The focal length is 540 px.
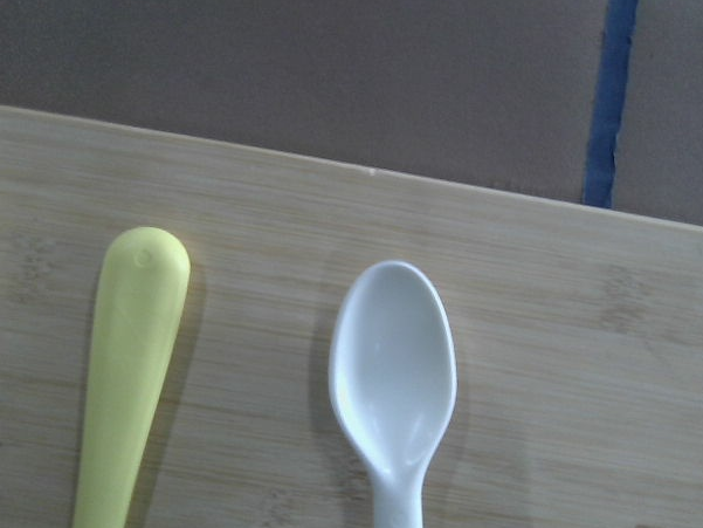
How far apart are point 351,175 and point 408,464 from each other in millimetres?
81

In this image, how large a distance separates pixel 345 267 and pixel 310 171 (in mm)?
29

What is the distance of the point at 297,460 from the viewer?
0.484 ft

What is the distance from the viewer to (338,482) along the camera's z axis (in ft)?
0.48

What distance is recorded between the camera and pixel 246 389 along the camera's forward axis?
0.484 feet

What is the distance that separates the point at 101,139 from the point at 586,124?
14.5 cm

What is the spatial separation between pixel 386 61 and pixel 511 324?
8.9cm

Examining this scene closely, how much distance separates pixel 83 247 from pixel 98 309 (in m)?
0.02

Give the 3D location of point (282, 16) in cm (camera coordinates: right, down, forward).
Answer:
(-2.1, -7.7, 17.0)

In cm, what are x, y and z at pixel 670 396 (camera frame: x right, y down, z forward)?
(9.1, 3.8, 15.3)

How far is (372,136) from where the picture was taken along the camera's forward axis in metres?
0.17

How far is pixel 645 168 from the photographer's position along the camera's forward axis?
0.556 ft

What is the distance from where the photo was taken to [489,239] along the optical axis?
15.5cm

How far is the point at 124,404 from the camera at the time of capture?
0.14m

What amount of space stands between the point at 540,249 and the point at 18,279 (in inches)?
5.72

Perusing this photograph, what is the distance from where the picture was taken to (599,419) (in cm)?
15.2

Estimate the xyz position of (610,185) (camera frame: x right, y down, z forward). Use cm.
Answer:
(8.0, -2.4, 16.9)

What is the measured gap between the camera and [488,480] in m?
0.15
